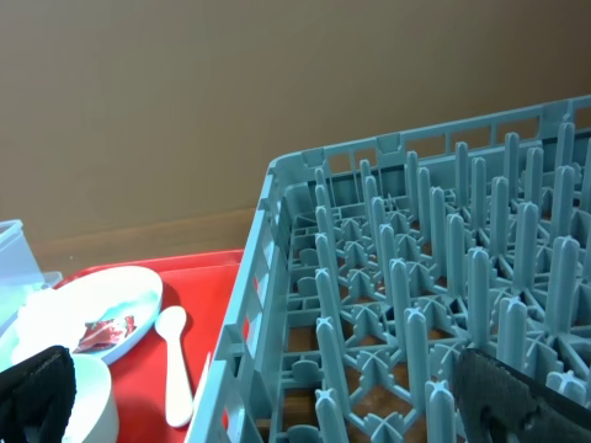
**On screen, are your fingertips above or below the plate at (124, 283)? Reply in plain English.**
The fingertips appear below the plate at (124, 283) in the picture.

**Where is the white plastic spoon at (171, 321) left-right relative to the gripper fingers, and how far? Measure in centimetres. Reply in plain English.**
9.9 centimetres to the left.

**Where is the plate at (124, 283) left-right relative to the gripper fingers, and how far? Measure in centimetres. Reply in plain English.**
17.5 centimetres to the left.

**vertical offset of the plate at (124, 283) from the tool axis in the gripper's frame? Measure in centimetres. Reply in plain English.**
For the arm to point straight at the plate at (124, 283), its up/down shift in the end effector's frame is 20.5 centimetres down.

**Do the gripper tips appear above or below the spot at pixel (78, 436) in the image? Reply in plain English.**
In the image, the gripper tips are above the spot at pixel (78, 436).

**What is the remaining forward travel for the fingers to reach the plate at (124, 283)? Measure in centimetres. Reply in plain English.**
Roughly 34.3 centimetres.

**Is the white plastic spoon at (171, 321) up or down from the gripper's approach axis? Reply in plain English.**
To aim directly at the white plastic spoon at (171, 321), the end effector must shift, in its own frame, down.

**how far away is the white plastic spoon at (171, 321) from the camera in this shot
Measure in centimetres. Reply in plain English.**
The camera is 41.7 centimetres from the white plastic spoon at (171, 321).

